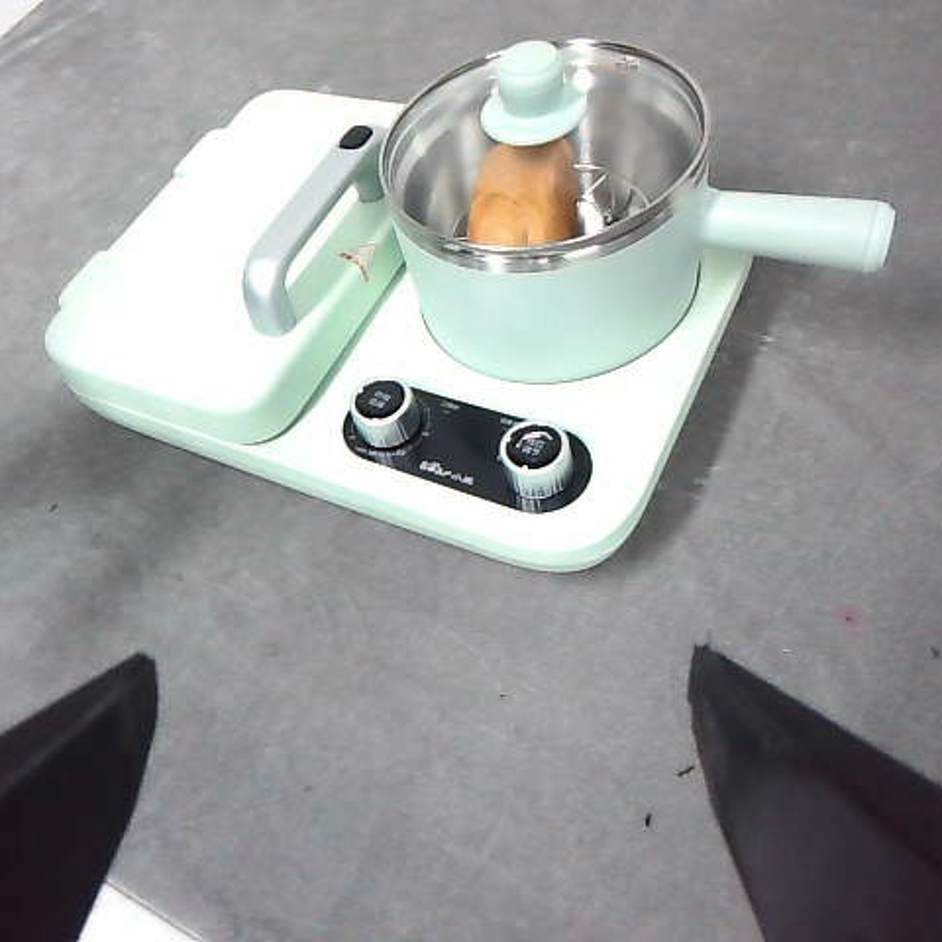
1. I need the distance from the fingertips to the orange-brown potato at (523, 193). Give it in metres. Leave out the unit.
0.339
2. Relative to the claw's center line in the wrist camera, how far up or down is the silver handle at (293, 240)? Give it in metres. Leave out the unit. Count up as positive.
0.016
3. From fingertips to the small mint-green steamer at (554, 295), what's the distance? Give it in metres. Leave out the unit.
0.307
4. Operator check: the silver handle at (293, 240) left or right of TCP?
left
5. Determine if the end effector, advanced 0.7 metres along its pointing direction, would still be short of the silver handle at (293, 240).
No.
